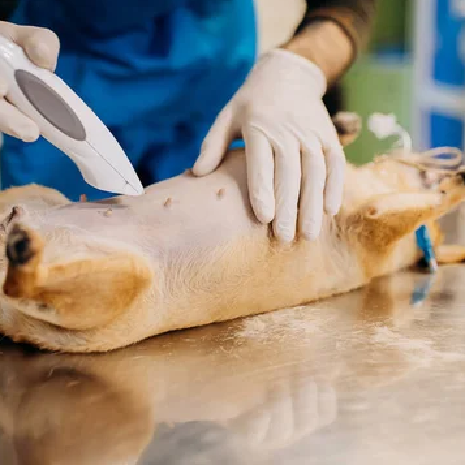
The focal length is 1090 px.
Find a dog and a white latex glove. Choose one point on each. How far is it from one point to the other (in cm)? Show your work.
Dog: at (156, 255), depth ≈ 101.7 cm
White latex glove: at (283, 145), depth ≈ 107.2 cm
Difference in the image plane ≈ 16.5 cm
Depth difference = 107.2 - 101.7 = 5.5 cm
Total distance = sqrt(difference in the image plane^2 + depth difference^2) = sqrt(16.5^2 + 5.5^2) = 17.4 cm
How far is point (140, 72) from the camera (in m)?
1.346
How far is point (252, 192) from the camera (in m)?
1.055
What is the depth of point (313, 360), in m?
0.959
